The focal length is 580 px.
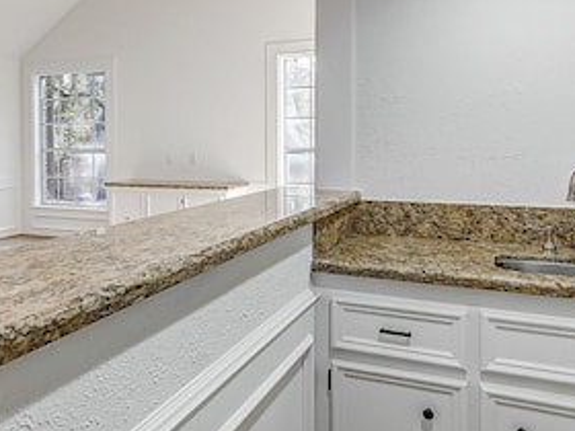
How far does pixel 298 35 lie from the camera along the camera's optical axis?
5.66 metres

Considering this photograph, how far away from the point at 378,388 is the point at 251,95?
4361 mm

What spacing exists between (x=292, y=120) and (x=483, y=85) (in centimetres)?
361

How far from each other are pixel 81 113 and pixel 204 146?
1.87 meters

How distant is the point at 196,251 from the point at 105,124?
6.03 m

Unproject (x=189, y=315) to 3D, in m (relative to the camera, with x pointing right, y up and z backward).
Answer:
(-0.19, -0.19, -1.13)

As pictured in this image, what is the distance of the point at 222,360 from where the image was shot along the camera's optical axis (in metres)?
1.26

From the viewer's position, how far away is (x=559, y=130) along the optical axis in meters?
2.32

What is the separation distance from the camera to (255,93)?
587 cm

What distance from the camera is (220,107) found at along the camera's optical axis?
19.8ft

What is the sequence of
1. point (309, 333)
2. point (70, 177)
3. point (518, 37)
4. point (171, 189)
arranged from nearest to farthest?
point (309, 333), point (518, 37), point (171, 189), point (70, 177)

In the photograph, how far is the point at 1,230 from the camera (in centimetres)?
694

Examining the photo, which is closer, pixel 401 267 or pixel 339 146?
pixel 401 267

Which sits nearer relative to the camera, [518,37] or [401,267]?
[401,267]

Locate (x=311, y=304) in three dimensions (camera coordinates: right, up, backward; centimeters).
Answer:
(6, -27, -186)

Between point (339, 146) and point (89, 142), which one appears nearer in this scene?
point (339, 146)

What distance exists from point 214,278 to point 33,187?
6.68 metres

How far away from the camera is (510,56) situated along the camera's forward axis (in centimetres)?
233

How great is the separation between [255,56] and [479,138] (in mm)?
3808

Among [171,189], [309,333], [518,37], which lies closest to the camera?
[309,333]

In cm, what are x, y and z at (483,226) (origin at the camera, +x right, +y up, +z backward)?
(75, -3, -243)

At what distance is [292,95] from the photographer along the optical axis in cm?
586

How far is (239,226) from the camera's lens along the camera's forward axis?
137 centimetres
